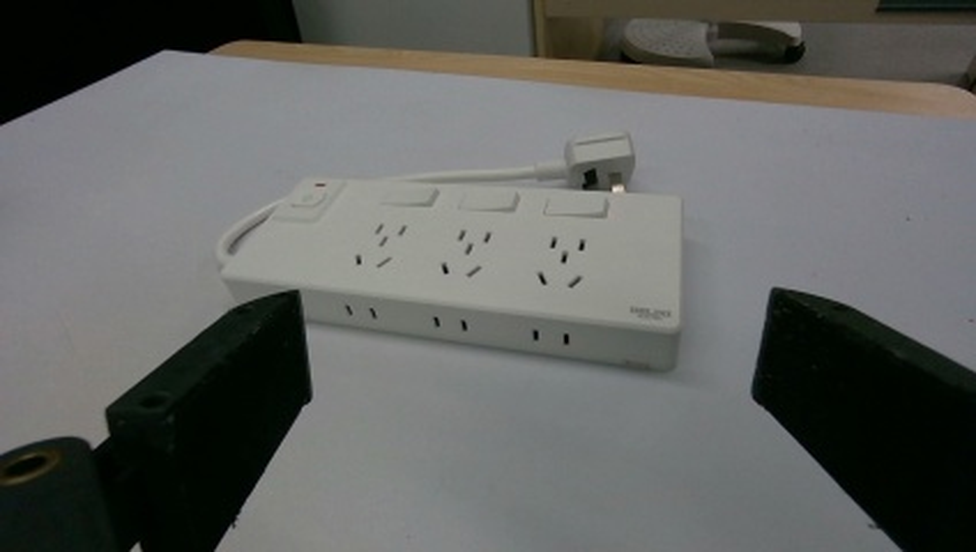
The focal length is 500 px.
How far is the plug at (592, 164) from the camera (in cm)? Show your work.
Actual size ≈ 3.6 cm
Edge pixels: (568, 167), (634, 160)
Size in pixels = √((634 − 568)² + (167 − 160)²) = 66 px
Depth = focal length × actual size ÷ size in pixels = 500 × 3.6 ÷ 66 = 27.3 cm
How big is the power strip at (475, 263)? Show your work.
Actual size ≈ 21.4 cm
Edge pixels: (243, 240), (681, 284)
Size in pixels = √((681 − 243)² + (284 − 240)²) = 440 px
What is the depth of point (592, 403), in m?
0.194
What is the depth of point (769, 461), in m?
0.170
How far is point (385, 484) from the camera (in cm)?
18.1
